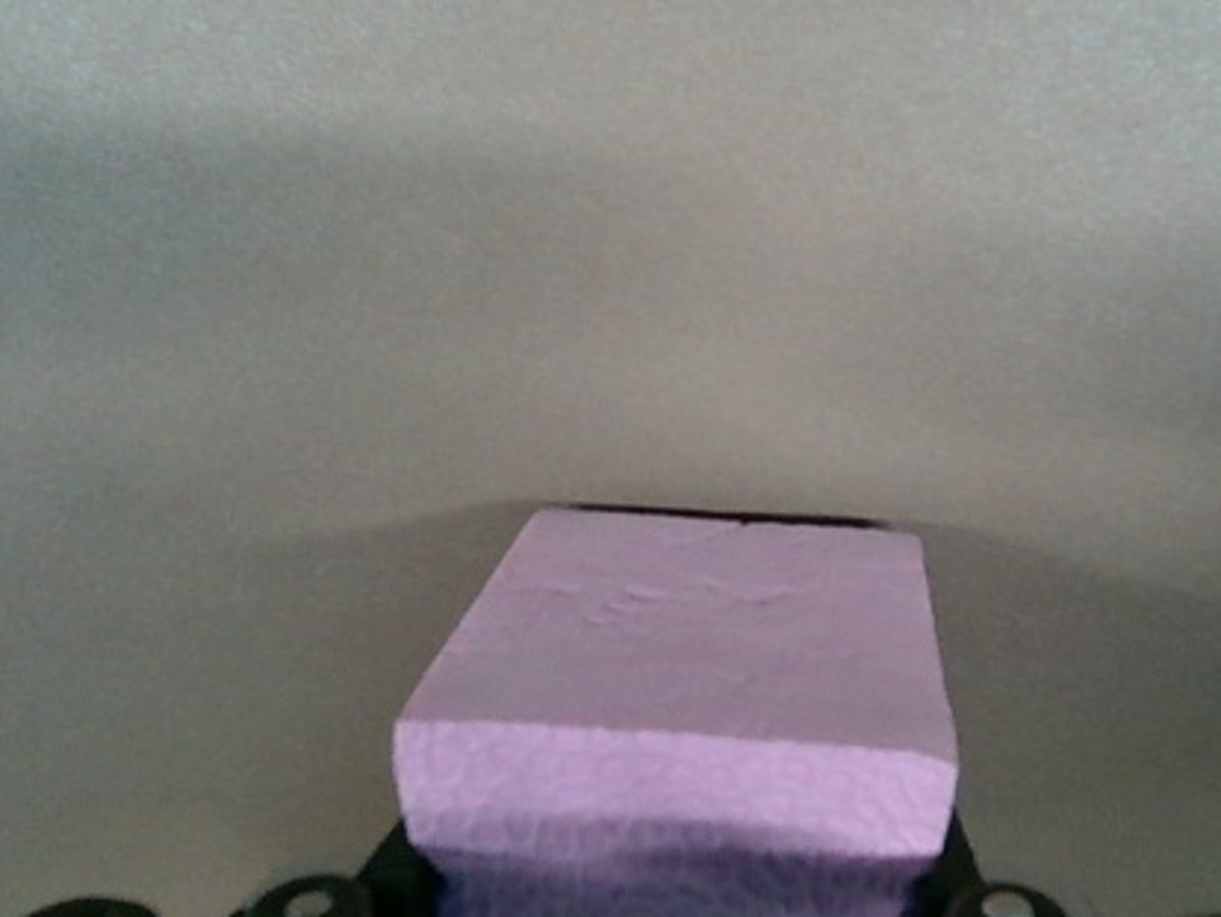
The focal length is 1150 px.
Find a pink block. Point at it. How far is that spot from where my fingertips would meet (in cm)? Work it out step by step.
Where the fingertips would meet: pixel (692, 839), depth ≈ 16.4 cm
Pink block: pixel (679, 747), depth ≈ 11.5 cm
Ahead = object depth - fingertip depth = 11.5 - 16.4 = -4.9 cm
Right of the fingertips ≈ 0.2 cm
Down from the fingertips ≈ -2.8 cm
Straight-line distance = √(ahead² + right² + down²) = √((-4.9)² + 0.2² + (-2.8)²) = 5.6 cm
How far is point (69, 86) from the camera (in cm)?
16.7
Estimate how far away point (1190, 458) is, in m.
0.182
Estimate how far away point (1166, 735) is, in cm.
19.4
